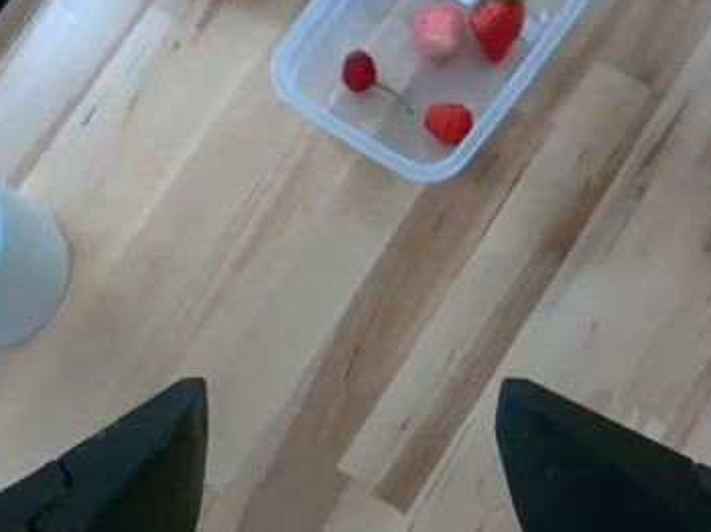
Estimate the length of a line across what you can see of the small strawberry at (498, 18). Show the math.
Physical span ≈ 3.2 cm
Endpoints: (474, 4), (521, 32)
Span in the image = √((521 − 474)² + (32 − 4)²) = 55 px
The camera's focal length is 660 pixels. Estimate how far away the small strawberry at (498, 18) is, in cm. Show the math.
Depth = focal length × physical span / span in the image = 660 × 3.2 / 55 = 38.4 cm
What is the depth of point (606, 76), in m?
0.383
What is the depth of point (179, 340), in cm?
39.0
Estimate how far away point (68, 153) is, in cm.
42.7
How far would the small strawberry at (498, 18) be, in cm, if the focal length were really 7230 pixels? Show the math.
Depth = focal length × physical span / span in the image = 7230 × 3.2 / 55 = 420.7 cm
